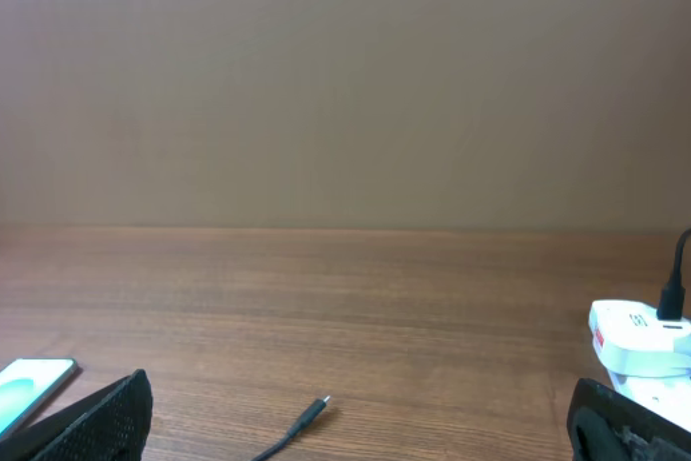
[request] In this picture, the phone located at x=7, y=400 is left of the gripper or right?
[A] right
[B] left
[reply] B
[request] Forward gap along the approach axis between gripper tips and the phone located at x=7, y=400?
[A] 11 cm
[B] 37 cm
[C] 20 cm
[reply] C
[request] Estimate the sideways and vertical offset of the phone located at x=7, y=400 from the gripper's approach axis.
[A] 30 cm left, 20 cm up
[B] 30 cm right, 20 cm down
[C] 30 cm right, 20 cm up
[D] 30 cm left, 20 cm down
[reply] D
